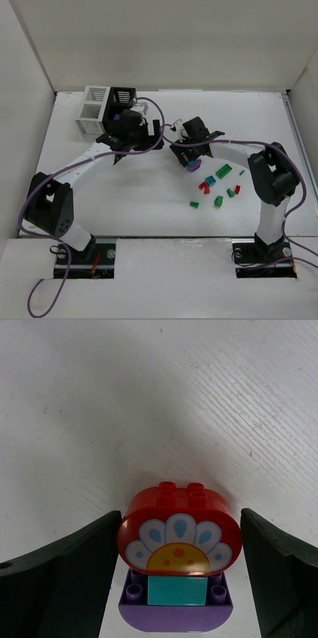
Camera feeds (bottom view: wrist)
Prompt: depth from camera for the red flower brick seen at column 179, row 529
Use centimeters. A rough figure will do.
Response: 13 centimeters

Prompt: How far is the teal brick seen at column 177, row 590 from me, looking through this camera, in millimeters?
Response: 139 millimeters

